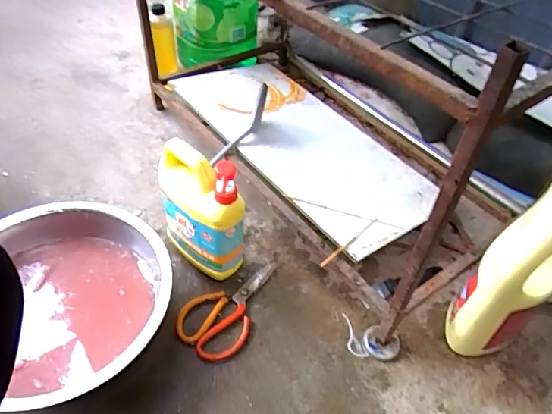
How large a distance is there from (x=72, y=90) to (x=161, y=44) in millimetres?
266

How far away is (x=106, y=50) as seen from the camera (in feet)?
4.22

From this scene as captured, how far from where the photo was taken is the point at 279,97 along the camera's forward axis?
1.03m

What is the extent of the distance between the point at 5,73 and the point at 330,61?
0.84m

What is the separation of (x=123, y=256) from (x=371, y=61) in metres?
0.50

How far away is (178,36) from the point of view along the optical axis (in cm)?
111.8

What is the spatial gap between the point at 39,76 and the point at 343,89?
765 mm

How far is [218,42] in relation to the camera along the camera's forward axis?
3.606 ft

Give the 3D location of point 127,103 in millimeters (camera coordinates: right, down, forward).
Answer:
(-360, -251, 1075)

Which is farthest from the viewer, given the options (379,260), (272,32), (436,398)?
(272,32)

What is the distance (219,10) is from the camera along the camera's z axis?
1.07 meters

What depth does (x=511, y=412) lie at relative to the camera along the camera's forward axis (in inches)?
25.13

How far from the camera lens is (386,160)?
934mm

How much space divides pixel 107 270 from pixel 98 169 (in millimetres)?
265

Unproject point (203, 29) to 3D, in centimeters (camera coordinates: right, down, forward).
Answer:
(-17.6, -43.1, 107.2)

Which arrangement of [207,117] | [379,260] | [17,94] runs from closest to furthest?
1. [379,260]
2. [207,117]
3. [17,94]

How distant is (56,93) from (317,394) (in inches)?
36.11

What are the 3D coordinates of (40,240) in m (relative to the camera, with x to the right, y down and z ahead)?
(-0.380, 0.055, 0.715)

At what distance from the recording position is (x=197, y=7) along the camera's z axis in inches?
40.57

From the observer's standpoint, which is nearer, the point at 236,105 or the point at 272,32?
the point at 236,105

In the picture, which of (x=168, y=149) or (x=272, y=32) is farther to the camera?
(x=272, y=32)

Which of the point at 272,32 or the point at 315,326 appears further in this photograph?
the point at 272,32

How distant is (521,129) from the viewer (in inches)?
36.96
